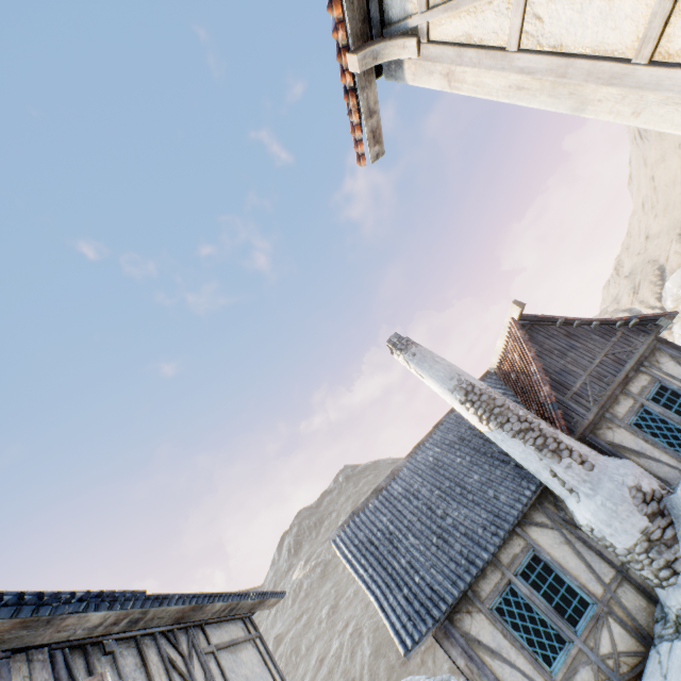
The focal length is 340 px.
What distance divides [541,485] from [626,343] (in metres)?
4.52

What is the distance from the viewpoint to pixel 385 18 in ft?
10.8

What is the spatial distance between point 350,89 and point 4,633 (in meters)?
6.00

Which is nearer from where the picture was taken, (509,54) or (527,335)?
(509,54)

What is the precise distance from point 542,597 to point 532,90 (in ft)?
28.6

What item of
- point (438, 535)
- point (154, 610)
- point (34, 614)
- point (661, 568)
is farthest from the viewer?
point (438, 535)

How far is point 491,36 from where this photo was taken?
2760 mm

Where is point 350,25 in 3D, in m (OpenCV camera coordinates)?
(0.09, -2.96, 3.20)

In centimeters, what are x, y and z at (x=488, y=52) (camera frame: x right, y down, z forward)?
(123, -238, 281)

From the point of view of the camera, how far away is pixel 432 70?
3.36 metres

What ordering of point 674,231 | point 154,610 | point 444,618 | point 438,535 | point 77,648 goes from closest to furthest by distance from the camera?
point 77,648 < point 154,610 < point 444,618 < point 438,535 < point 674,231

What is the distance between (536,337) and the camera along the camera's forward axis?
9453 mm

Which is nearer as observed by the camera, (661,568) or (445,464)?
(661,568)

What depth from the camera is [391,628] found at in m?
6.93

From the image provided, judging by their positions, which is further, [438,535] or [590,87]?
[438,535]

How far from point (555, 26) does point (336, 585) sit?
246 feet

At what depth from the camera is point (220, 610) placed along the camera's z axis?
6180mm

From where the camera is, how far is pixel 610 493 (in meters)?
6.54

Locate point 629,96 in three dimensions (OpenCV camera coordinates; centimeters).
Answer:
(205, -173, 242)

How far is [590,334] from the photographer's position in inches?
364

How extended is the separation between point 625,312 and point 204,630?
6262cm

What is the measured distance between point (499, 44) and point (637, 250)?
7750cm

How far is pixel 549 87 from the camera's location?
2.74m
